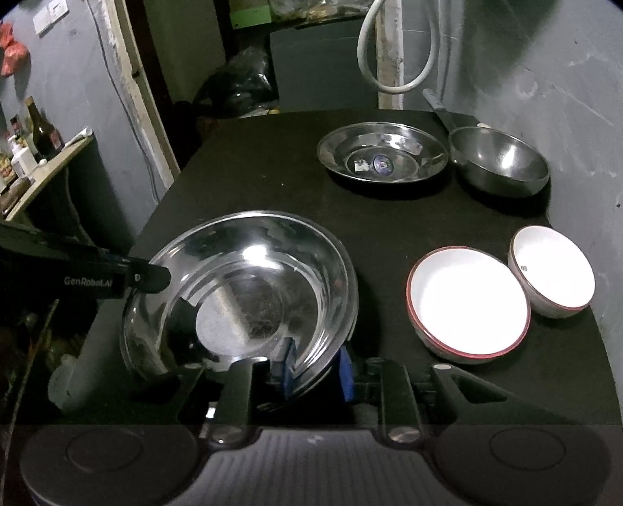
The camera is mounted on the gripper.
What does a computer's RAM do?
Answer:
It temporarily holds the data and programs the computer is using.
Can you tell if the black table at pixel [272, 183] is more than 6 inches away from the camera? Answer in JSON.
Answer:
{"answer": true}
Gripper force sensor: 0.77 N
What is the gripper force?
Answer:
0.77 N
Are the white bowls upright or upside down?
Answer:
Upright
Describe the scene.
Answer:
A gripper reaches over a dark tabletop holding several metal and white dishes. Grey walls surround the table, and a shelf with bottles stands to the left. A pale hose hangs down behind the table.
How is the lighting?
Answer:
The room is rather dim, with bright reflections on the shiny metal.
